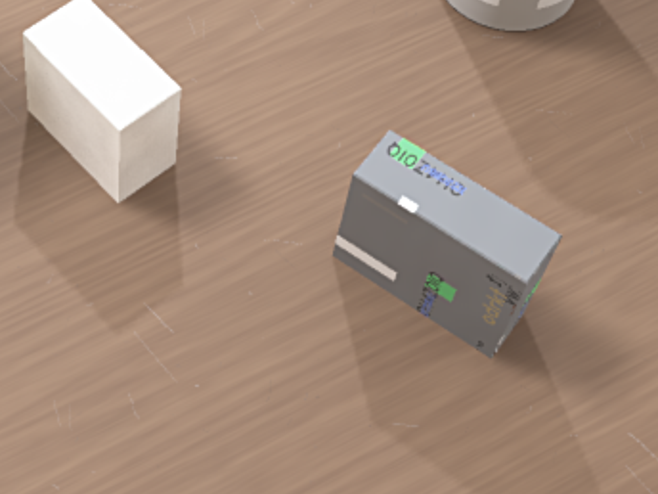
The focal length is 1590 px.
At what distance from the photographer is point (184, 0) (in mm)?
802

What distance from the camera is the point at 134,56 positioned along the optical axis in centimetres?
70.5

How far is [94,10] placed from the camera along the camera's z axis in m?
0.715

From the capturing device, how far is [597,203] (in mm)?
770

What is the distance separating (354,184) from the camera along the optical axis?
2.238 feet

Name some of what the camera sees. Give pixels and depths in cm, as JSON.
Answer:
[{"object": "box", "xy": [442, 244], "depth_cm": 67.6}]

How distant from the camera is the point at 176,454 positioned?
680 millimetres

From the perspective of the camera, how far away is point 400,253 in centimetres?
70.1
